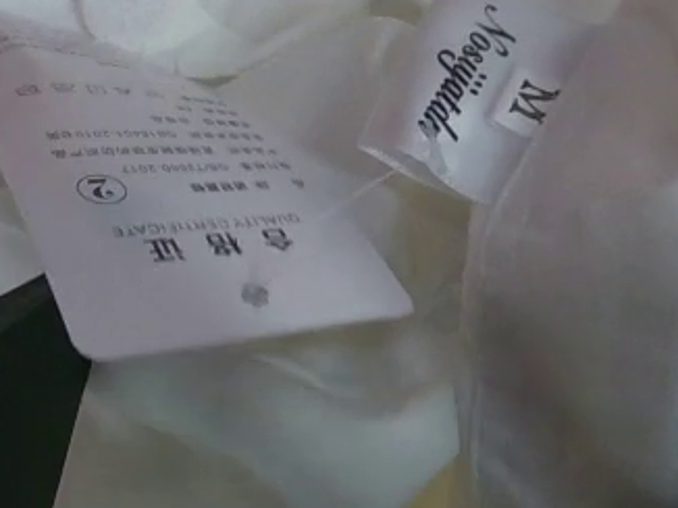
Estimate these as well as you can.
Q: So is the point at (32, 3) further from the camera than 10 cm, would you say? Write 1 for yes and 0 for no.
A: 1
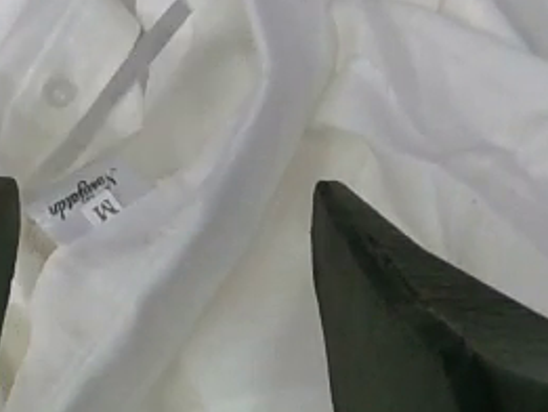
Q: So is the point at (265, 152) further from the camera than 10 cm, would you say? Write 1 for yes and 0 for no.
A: 1
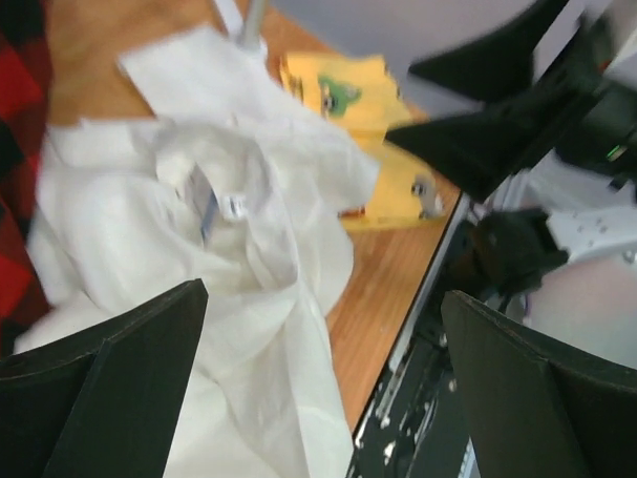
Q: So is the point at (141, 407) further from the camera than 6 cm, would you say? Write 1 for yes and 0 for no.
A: 1
